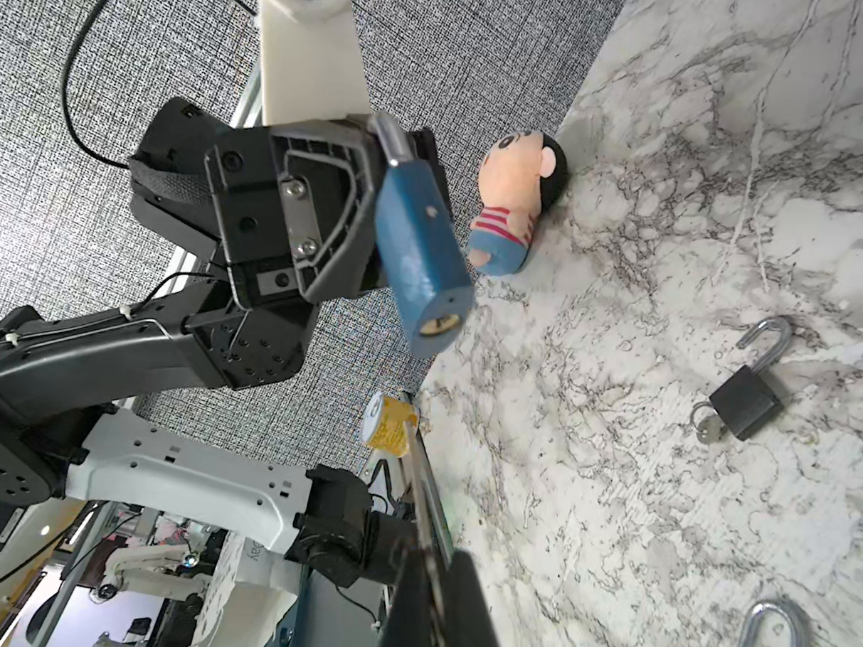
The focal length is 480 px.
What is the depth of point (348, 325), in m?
0.775
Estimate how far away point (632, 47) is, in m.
0.589
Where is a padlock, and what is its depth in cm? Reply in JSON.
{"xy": [743, 402], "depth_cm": 26.5}
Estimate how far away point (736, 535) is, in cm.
25.1
